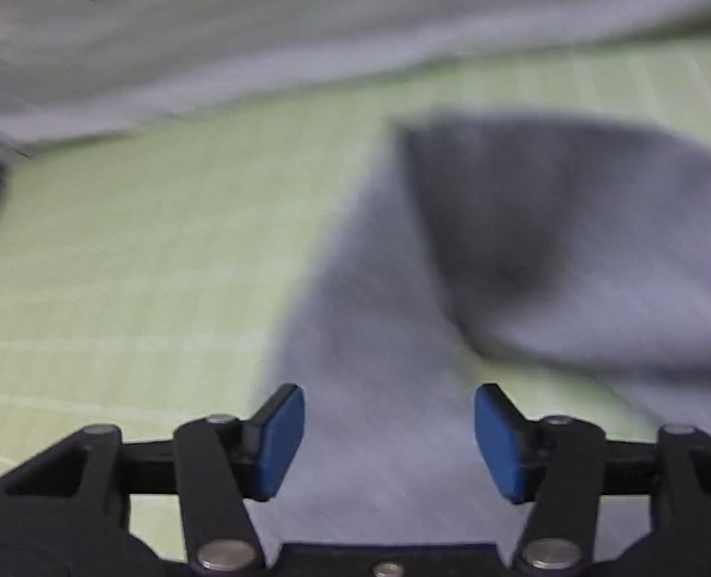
In this image, is the spot at pixel 145,52 over 1 m away from the camera? no
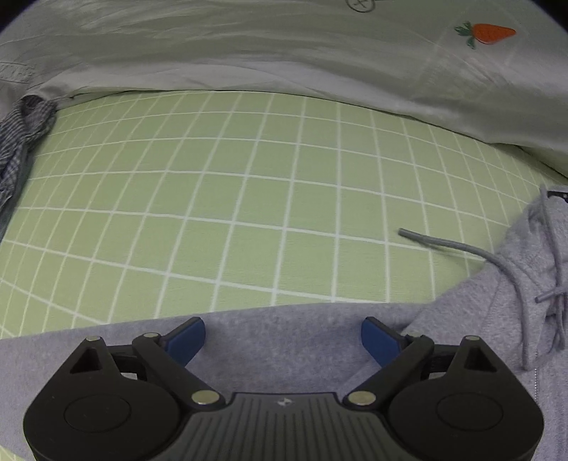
In this image, is the spot at pixel 196,235 over 0.1 m away from the camera? yes
